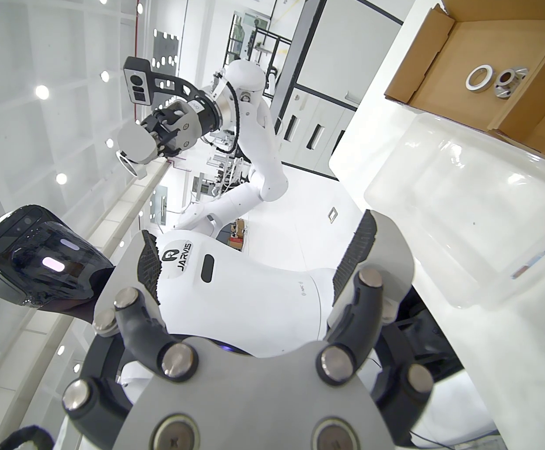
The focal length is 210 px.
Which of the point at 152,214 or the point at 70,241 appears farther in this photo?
the point at 152,214

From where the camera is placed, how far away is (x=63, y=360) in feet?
10.224

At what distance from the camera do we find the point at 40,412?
108.94 inches

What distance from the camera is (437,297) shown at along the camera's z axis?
0.391 metres

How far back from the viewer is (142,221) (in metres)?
5.384

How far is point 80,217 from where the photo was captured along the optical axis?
12.703ft

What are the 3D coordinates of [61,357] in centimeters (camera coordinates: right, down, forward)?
(-347.2, 220.0, 308.4)

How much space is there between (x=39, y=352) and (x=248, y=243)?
3.627m

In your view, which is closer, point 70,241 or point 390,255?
point 390,255

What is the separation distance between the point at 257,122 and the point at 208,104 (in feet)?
0.378

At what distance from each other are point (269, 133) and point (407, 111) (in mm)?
392

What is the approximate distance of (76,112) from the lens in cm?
334.0

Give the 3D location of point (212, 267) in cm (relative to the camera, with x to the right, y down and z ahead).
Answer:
(-13.3, 8.9, 43.9)

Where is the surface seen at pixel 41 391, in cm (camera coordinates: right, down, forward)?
(-360.1, 262.6, 278.0)

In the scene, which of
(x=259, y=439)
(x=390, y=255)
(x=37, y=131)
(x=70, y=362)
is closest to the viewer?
(x=259, y=439)

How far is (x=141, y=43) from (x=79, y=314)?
20.644ft

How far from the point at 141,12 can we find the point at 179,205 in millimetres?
4410

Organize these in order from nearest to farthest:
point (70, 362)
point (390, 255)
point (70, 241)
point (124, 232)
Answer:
point (390, 255) < point (70, 241) < point (70, 362) < point (124, 232)

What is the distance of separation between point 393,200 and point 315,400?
1.880ft

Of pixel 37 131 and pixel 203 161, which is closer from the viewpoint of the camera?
pixel 37 131

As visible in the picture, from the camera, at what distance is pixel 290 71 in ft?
2.934

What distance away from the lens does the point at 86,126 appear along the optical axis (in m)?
3.629

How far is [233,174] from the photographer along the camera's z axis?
3.891 m
